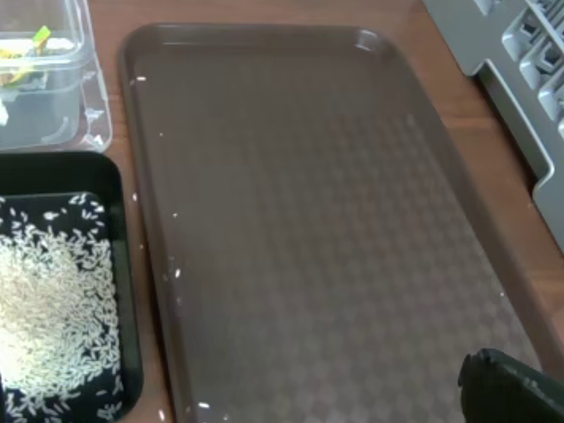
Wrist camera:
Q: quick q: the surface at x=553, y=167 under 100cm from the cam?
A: Yes.
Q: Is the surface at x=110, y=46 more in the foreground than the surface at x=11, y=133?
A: No.
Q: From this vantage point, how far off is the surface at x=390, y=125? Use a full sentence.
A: Along the camera's viewing axis, the surface at x=390, y=125 is 51.3cm out.
